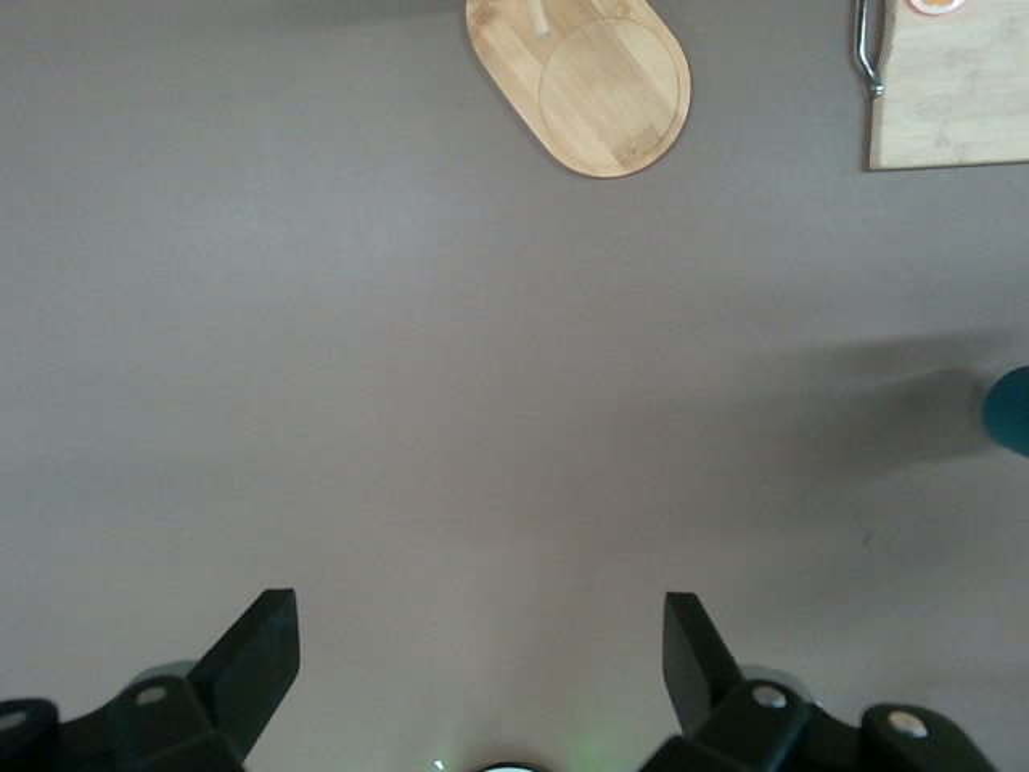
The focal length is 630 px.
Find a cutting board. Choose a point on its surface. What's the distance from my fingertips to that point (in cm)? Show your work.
Where the fingertips would meet: pixel (480, 628), depth ≈ 16.4 cm
Cutting board: pixel (590, 71), depth ≈ 53.1 cm
Forward = object depth - fingertip depth = 53.1 - 16.4 = 36.7 cm
Right of the fingertips ≈ 7.1 cm
Down from the fingertips ≈ -33.7 cm
Distance = sqrt(forward^2 + right^2 + down^2) = sqrt(36.7^2 + 7.1^2 + (-33.7)^2) = 50.3 cm
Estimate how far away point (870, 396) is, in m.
0.59
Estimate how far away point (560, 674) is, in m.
0.67
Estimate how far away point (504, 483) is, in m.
0.62
